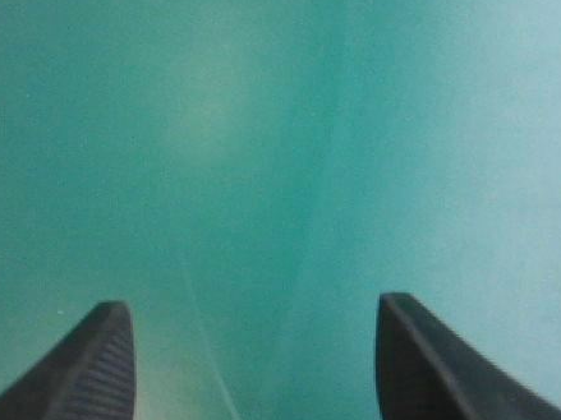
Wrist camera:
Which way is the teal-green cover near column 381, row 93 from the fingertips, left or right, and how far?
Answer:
Close to 5.7 cm right.
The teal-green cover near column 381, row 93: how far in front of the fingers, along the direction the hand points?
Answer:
16.0 cm.
